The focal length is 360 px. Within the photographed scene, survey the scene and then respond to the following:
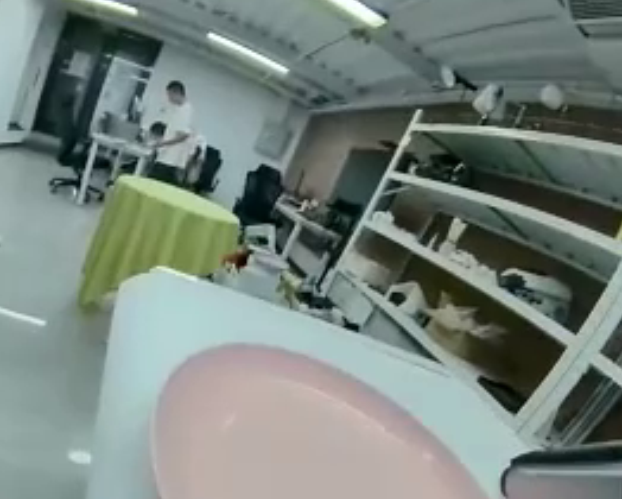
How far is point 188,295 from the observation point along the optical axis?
15.83 inches

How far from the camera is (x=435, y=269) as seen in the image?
301.1cm

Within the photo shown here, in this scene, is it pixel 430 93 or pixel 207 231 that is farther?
pixel 430 93

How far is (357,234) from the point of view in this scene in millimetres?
3113

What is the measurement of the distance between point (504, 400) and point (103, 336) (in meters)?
1.96

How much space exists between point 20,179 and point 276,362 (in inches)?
181.08

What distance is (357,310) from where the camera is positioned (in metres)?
3.68

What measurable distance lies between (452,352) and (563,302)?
0.72 metres

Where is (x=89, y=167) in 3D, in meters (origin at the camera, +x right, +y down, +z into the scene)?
(-2.208, -0.953, 3.322)

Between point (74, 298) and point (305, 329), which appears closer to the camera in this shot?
point (305, 329)

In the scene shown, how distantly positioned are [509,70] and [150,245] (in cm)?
346.3

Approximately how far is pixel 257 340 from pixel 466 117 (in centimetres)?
381.7

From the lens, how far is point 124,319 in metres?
0.30

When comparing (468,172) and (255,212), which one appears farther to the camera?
(255,212)

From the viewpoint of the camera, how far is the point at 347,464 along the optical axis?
0.24 m

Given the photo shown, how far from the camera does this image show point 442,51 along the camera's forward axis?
141.81 inches

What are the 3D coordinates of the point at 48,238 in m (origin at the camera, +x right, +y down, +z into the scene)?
(-1.927, -0.178, 2.284)

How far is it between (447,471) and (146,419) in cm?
24.0

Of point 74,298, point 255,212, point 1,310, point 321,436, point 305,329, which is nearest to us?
point 321,436

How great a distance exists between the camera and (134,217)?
1376mm

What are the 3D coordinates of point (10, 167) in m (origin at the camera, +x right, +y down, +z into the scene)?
(-3.724, -1.299, 3.732)

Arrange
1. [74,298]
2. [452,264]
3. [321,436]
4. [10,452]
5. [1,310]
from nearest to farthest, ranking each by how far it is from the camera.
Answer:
[321,436] < [10,452] < [1,310] < [74,298] < [452,264]

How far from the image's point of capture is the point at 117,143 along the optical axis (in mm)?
3429
